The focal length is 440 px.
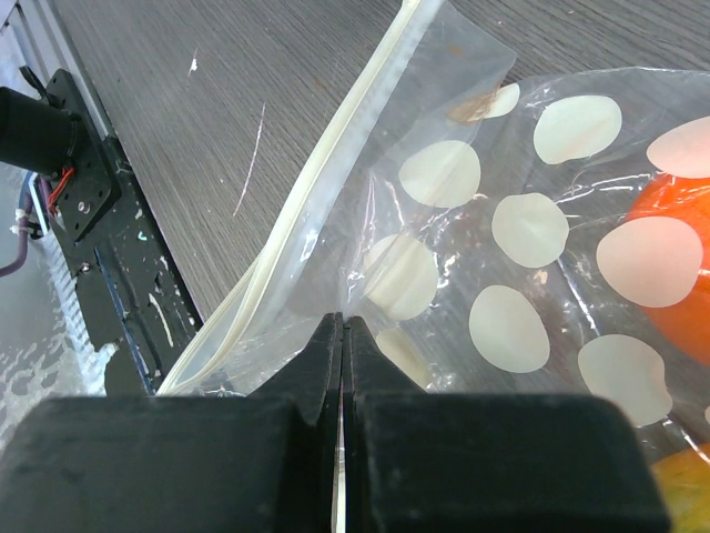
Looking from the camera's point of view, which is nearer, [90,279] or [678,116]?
[678,116]

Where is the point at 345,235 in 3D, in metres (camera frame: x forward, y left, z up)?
(0.246, 0.002, 0.020)

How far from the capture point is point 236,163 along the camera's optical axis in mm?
302

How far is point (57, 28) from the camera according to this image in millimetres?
487

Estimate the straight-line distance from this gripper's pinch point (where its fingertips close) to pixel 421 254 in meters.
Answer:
0.088

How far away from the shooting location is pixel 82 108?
417mm

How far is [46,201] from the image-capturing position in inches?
17.30

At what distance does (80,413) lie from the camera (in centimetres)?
3.4

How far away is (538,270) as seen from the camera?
0.636ft

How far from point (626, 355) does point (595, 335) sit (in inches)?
0.51

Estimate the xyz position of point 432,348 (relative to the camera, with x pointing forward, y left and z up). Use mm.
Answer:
(215, -41, -38)

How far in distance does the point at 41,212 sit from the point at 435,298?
1.396 ft

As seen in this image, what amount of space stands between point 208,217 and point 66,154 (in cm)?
19.1

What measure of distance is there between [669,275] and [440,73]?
5.79 inches

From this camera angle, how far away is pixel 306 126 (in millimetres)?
275

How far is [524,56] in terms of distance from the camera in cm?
21.0

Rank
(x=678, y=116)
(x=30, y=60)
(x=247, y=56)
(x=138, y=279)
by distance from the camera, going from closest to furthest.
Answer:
1. (x=678, y=116)
2. (x=247, y=56)
3. (x=138, y=279)
4. (x=30, y=60)

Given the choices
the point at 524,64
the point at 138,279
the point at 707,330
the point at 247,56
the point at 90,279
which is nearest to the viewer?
the point at 707,330

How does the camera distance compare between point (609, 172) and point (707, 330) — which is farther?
point (609, 172)

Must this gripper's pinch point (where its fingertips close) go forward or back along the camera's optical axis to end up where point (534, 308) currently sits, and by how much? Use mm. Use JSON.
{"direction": "forward", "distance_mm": 43}

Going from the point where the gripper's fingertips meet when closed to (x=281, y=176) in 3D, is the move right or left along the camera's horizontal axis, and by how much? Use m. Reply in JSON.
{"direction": "left", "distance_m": 0.041}

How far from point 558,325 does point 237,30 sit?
30.1 cm

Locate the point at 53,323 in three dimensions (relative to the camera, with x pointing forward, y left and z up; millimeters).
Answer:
(389, 266, -47)

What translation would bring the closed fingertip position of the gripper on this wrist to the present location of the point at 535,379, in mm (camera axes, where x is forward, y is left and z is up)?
(39, -83, -29)

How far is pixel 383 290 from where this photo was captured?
9.03 inches

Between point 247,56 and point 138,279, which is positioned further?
point 138,279

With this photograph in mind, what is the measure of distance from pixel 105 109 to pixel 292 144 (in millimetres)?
242
